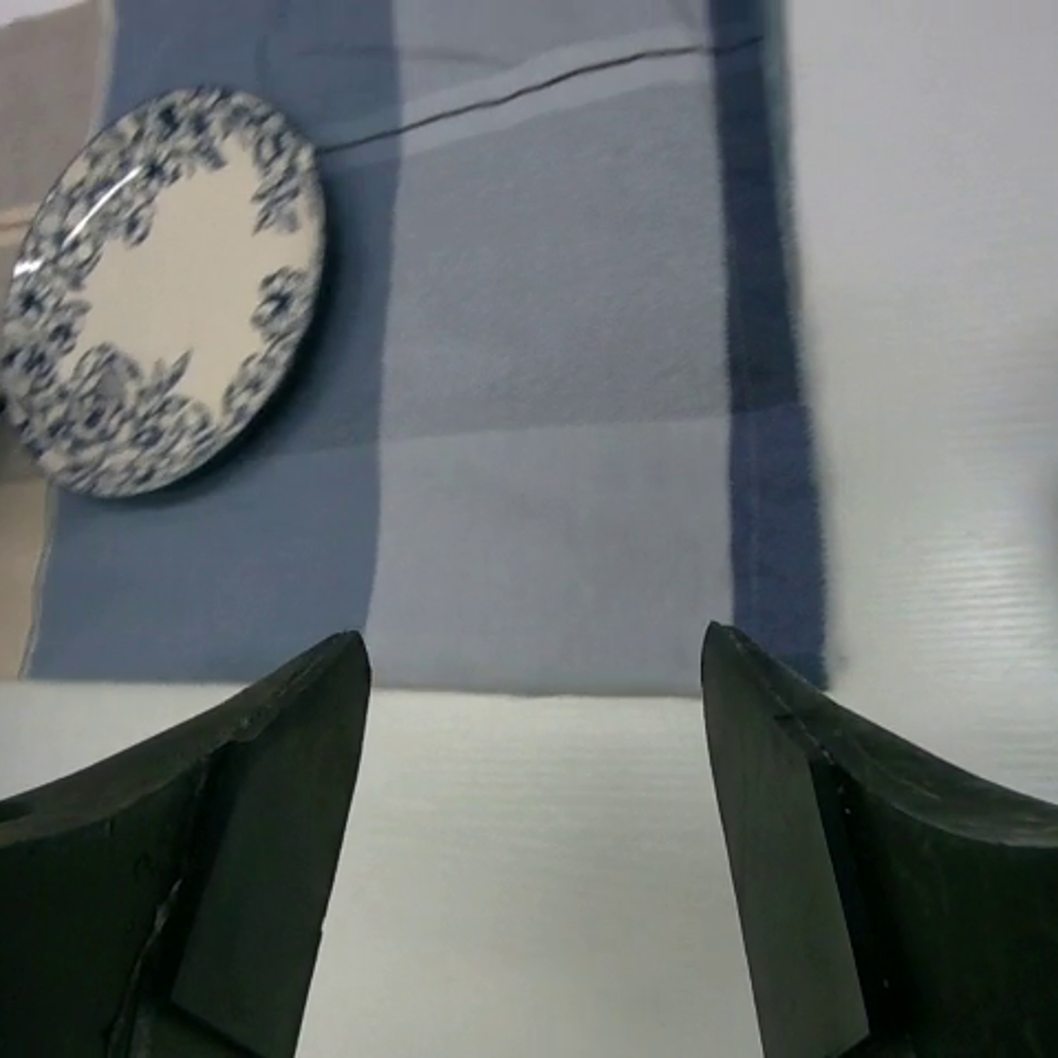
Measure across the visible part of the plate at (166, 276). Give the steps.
True span ≈ 21.6 cm
Edge pixels: (72, 490), (250, 94)
Apparent span = √((250 − 72)² + (490 − 94)²) = 434 px
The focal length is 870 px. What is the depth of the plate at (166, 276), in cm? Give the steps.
Distance from the camera = focal length × true span ÷ apparent span = 870 × 21.6 ÷ 434 = 43.3 cm
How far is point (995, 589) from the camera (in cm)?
28.3
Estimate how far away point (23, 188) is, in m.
0.512
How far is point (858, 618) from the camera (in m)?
0.297
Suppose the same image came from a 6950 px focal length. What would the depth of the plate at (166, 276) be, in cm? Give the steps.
Distance from the camera = focal length × true span ÷ apparent span = 6950 × 21.6 ÷ 434 = 345.9 cm
